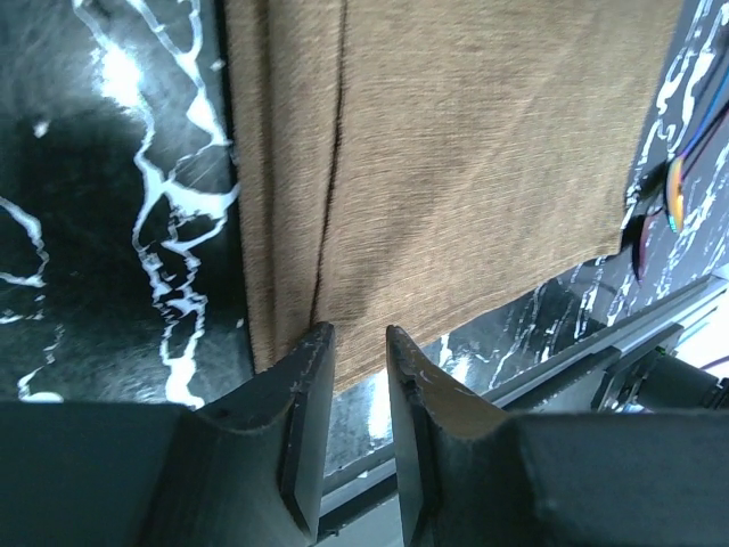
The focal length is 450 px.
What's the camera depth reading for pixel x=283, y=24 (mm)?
102 mm.
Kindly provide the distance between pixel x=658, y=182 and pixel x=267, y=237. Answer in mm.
306 mm.
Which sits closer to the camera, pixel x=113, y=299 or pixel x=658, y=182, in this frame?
Pixel x=113, y=299.
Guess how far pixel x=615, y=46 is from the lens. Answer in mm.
203 mm.
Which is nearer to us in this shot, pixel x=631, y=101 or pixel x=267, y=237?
Pixel x=267, y=237.
